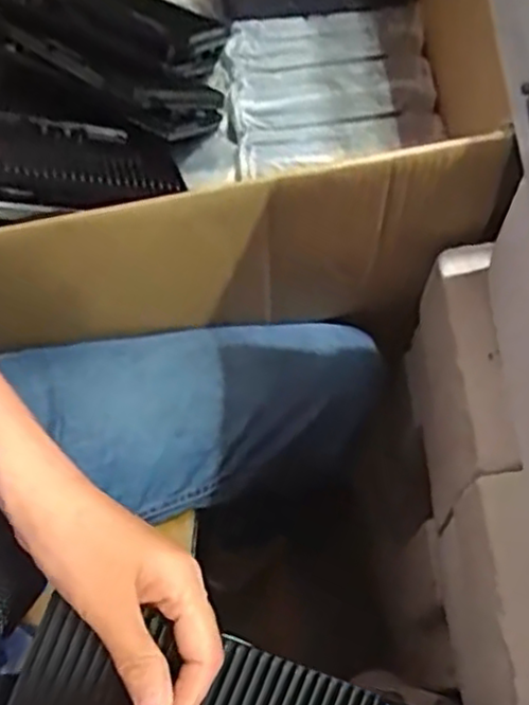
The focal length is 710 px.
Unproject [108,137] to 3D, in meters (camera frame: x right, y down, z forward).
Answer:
(-0.133, -0.172, 0.684)

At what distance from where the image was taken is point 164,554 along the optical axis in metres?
0.320

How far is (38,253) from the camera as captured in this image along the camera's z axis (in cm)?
56.0

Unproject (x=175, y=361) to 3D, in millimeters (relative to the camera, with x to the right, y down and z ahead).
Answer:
(-75, 14, 620)

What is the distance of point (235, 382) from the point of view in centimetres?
61.8

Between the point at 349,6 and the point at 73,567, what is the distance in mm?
719

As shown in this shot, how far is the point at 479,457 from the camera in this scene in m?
0.560

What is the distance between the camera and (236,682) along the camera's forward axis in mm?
336

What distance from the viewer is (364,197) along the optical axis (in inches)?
22.83

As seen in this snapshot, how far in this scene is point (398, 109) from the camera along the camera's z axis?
79.8 cm

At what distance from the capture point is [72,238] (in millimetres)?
551

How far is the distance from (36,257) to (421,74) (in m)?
0.458

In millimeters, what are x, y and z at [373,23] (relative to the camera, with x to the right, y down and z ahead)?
(113, -317, 840)

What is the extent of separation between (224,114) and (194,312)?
0.827ft

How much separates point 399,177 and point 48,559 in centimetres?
39.0

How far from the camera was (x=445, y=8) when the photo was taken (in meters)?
0.791

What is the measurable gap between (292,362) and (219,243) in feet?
0.417
